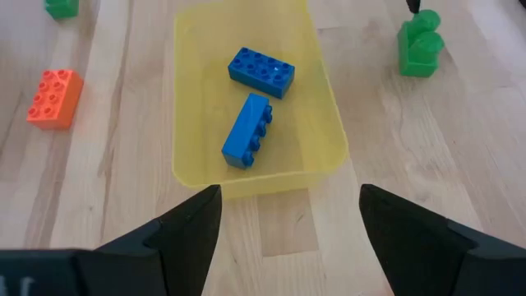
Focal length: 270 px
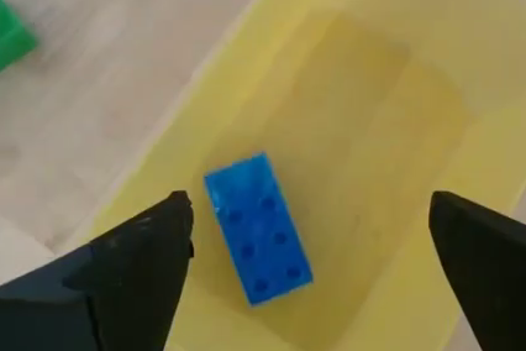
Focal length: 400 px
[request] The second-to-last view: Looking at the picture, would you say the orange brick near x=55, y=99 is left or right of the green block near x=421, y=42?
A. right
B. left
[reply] B
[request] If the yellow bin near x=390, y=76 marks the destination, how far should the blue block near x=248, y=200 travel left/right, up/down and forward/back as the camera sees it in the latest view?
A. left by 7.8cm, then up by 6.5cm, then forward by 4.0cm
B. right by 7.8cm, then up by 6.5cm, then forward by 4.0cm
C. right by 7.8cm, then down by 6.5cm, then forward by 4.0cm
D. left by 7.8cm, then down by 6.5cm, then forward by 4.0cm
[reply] B
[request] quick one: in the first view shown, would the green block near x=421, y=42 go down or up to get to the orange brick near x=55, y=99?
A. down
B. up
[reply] A
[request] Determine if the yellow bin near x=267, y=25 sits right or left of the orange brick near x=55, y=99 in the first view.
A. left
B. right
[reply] B
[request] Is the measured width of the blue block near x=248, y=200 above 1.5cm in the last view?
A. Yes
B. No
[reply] A
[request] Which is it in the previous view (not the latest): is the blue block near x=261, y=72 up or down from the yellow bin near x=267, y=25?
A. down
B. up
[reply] A
